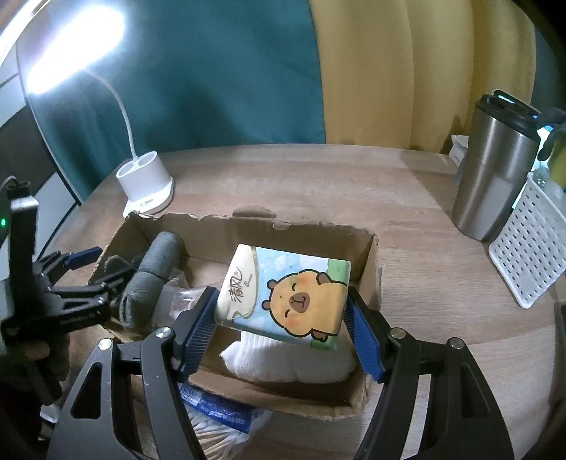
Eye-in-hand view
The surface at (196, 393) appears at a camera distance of 9.9 centimetres.
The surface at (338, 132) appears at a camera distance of 36.3 centimetres.
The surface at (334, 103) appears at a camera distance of 31.8 centimetres.
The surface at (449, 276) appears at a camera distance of 17.5 centimetres.
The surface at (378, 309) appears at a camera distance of 10.4 centimetres.
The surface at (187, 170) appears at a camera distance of 40.2 centimetres.
